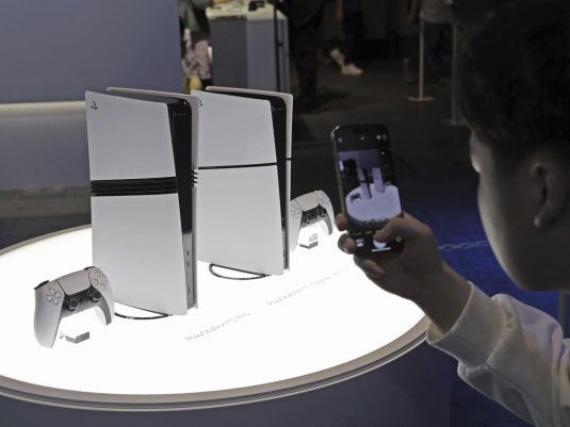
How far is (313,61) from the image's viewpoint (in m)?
7.72

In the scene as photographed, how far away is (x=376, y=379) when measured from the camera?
6.45ft

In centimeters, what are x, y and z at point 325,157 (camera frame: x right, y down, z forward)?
(27, -38, 635)

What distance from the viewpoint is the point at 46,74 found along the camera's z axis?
17.9ft

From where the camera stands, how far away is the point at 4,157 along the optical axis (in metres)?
5.74

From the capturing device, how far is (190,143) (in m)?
2.17

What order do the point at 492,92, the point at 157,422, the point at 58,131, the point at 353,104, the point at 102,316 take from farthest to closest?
the point at 353,104 > the point at 58,131 > the point at 102,316 > the point at 157,422 > the point at 492,92

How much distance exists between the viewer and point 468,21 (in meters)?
0.94

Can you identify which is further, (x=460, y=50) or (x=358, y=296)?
(x=358, y=296)

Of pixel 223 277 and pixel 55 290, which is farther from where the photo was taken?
pixel 223 277

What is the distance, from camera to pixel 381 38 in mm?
10265

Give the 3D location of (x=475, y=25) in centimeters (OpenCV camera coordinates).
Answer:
(17, -17, 86)

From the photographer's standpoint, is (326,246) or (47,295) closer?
(47,295)

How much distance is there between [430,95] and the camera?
8325mm

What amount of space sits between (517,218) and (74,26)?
16.0 feet

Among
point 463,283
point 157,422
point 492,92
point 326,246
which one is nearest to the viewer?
point 492,92

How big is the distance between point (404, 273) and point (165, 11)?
452 centimetres

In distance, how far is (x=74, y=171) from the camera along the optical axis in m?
5.79

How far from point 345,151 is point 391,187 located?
0.32 ft

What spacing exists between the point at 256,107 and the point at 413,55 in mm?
6726

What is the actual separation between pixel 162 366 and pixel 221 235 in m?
0.59

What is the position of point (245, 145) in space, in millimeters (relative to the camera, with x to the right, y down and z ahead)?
(-101, -175, 2427)

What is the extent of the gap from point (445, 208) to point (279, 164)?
295 centimetres
